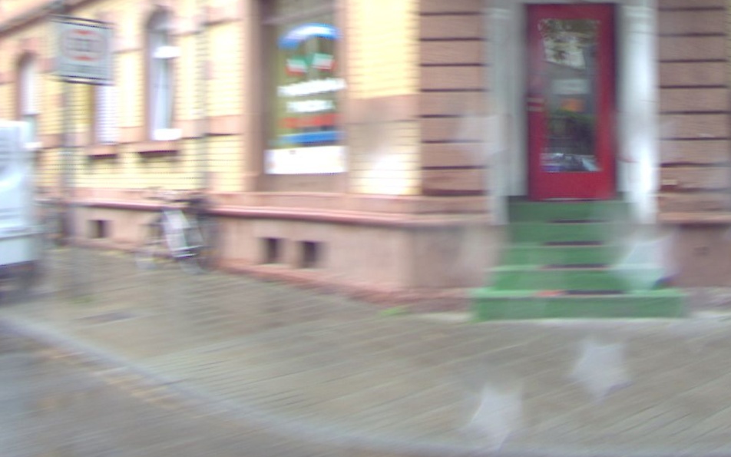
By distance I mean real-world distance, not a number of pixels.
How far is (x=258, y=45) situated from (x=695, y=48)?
17.0ft

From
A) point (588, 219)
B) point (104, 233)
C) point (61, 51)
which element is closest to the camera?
point (588, 219)

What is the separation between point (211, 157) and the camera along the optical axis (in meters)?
10.2

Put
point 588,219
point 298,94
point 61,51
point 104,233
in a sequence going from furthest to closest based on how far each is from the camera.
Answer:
point 104,233 → point 298,94 → point 61,51 → point 588,219

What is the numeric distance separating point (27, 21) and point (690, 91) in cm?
1330

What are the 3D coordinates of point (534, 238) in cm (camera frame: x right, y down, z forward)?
(159, 10, 706)

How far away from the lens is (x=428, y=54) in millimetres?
6966

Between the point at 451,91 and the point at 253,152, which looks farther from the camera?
the point at 253,152

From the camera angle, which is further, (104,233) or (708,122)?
(104,233)

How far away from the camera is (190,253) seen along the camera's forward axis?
1028cm

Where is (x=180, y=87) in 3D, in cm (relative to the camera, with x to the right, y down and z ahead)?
(-257, -190, 1092)

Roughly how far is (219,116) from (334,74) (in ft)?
7.00

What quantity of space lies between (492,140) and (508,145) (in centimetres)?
88

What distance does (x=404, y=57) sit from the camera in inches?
284

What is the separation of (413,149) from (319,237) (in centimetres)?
194

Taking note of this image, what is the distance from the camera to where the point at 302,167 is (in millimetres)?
8940

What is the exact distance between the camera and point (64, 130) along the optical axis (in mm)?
14226

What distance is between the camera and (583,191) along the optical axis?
7.70 meters

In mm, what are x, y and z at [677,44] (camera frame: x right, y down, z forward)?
(2856, -1614, 6597)

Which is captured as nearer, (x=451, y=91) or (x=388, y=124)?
(x=451, y=91)

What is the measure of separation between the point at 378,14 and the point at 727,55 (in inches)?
132

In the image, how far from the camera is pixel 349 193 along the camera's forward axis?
793 centimetres

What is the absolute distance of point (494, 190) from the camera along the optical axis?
717 centimetres
